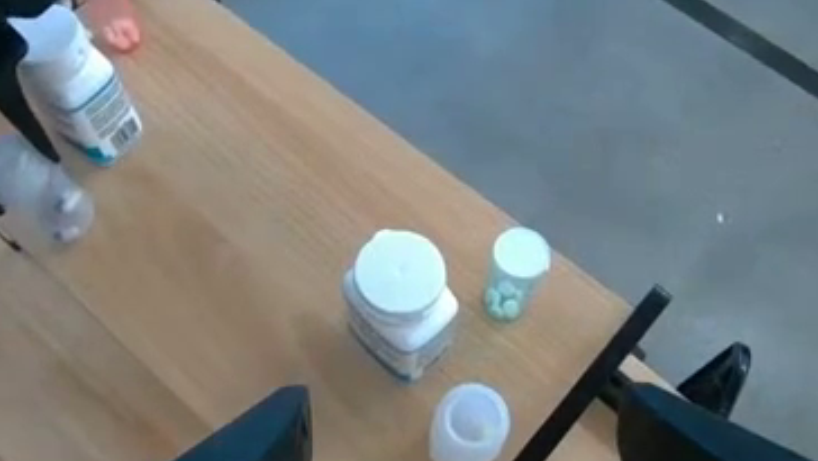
### Select the object farther from the gripper's fingertips: the wide white jar or the green-capped vial.
(A) the green-capped vial
(B) the wide white jar
(A)

### Which direction, right or left, would a robot push the wide white jar to get it to the blue label?
(A) right
(B) left
(B)

### With the wide white jar as the reference, is the blue label down or up on screen?
(A) up
(B) down
(A)

### After the gripper moves 7 centimeters in its pointing direction, are the fingertips beyond the point level with the small white pot near (466, 430)?
(A) Yes
(B) No
(B)

### right or left: where does the blue label have to go to get to the small white pot near (466, 430)?
(A) left
(B) right
(B)

